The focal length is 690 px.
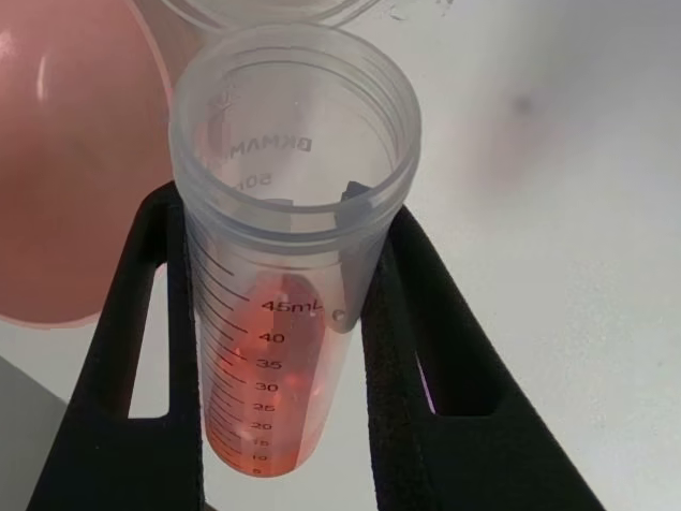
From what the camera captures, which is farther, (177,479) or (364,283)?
(364,283)

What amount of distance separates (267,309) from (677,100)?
0.592 feet

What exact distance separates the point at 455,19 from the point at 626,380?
14.3cm

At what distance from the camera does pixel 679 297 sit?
25.7 cm

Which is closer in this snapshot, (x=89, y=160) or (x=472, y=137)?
(x=472, y=137)

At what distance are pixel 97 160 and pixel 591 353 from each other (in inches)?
8.38

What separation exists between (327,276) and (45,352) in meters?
0.304

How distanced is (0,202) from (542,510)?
273 mm

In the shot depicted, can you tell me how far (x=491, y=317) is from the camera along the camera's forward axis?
278 millimetres

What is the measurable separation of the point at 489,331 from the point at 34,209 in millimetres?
196

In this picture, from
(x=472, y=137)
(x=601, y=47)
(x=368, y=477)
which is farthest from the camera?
(x=368, y=477)

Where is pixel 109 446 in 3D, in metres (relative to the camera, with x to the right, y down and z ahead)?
(-0.025, 0.021, 0.073)

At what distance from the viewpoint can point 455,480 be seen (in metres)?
0.074

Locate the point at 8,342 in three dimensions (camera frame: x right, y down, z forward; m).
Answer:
(-0.185, 0.050, 0.363)

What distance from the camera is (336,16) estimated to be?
151 mm

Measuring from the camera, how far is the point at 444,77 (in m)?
0.250

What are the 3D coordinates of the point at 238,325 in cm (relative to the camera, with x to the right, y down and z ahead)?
(-1.7, 1.1, 11.2)

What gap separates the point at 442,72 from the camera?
0.250m

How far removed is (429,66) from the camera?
250 millimetres

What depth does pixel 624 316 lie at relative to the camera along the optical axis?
26.4 centimetres

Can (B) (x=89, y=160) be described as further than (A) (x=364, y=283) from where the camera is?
Yes

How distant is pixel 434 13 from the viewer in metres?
0.243

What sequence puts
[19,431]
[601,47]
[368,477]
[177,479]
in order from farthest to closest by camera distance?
[19,431], [368,477], [601,47], [177,479]
